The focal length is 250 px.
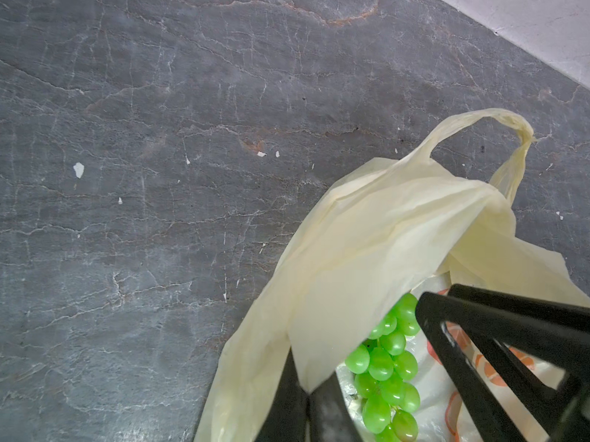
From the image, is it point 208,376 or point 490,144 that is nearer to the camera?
point 208,376

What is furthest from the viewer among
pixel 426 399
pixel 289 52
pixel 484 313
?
pixel 289 52

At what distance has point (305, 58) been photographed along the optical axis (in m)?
0.24

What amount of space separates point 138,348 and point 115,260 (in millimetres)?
58

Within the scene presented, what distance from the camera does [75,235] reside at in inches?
7.09

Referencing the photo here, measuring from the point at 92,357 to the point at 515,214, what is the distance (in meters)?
0.41

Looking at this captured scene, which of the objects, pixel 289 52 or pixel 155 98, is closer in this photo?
pixel 155 98

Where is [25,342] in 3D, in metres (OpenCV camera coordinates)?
(-0.166, 0.070, 0.167)

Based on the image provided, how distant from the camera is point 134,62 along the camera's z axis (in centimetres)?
20.4

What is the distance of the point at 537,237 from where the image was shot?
10.88 inches

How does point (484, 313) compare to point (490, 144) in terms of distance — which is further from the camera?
point (490, 144)

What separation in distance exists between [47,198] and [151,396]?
144mm

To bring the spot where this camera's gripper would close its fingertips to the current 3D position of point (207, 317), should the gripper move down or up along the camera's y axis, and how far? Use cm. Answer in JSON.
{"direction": "down", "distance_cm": 1.9}

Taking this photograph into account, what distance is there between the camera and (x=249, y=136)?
21.6 cm

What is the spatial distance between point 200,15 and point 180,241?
0.19 m

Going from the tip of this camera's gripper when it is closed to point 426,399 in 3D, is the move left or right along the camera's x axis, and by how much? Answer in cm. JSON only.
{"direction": "right", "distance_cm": 10.9}

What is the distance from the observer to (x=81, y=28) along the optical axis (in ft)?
0.65

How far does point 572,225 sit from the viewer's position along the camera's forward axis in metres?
0.29

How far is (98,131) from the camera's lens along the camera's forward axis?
19.2 cm

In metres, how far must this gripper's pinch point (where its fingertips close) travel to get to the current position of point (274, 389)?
0.07

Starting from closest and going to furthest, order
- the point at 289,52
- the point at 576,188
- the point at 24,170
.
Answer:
the point at 24,170, the point at 289,52, the point at 576,188

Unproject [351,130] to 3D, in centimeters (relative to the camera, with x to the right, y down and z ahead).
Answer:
(5.7, -8.4, 23.9)

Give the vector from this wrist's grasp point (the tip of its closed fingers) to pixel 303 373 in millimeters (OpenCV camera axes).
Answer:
(-2, -4, -19)

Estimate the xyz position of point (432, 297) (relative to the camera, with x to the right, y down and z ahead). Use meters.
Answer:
(0.068, 0.035, 0.120)

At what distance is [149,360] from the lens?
17.9cm

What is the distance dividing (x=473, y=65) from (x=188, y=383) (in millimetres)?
430

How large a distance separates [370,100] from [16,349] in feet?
1.07
